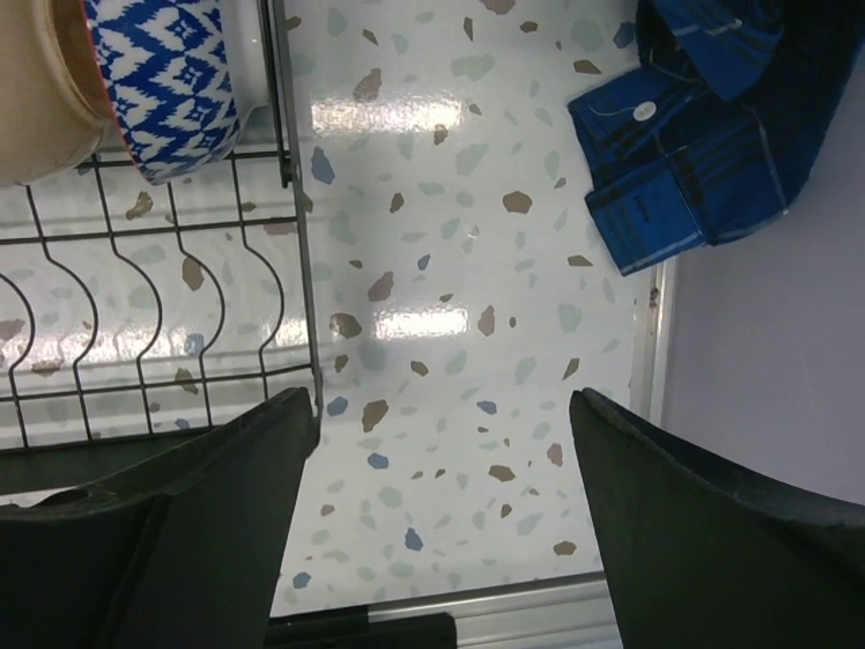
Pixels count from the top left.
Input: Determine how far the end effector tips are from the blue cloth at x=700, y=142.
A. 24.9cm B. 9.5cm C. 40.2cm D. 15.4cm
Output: A. 24.9cm
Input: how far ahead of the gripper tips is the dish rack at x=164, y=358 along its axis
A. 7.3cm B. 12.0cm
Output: B. 12.0cm
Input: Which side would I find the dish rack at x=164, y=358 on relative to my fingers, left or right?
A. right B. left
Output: B. left
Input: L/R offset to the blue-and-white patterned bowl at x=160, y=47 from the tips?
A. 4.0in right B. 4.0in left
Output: B. 4.0in left
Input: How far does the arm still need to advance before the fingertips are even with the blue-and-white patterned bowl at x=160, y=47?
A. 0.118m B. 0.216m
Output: A. 0.118m
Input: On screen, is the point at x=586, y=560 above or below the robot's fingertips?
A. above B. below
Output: B. below
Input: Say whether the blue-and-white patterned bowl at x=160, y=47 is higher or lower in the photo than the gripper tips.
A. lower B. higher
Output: B. higher
